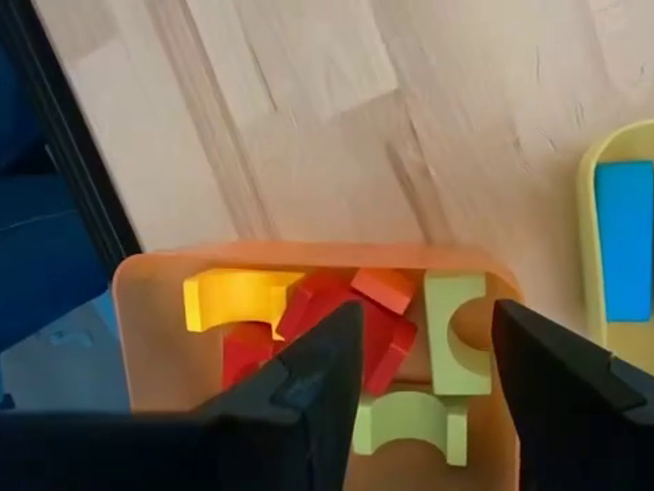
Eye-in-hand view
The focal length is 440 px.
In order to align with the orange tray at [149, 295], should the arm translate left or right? left
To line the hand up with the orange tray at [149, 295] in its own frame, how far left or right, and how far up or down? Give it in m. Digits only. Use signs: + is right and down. [-0.131, 0.045]
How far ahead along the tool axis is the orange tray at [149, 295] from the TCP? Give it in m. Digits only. 0.099
